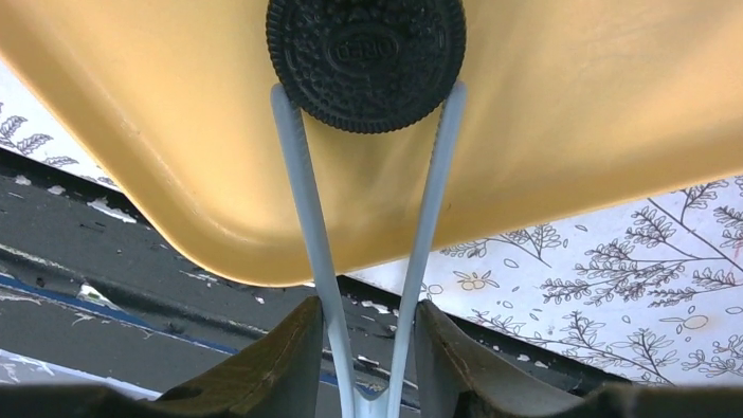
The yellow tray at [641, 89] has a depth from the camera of 119 mm.
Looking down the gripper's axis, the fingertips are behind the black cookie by 14 mm.
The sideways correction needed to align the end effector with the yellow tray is 72 mm right.
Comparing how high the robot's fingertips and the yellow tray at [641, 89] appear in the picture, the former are lower.
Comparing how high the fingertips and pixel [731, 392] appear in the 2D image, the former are higher.
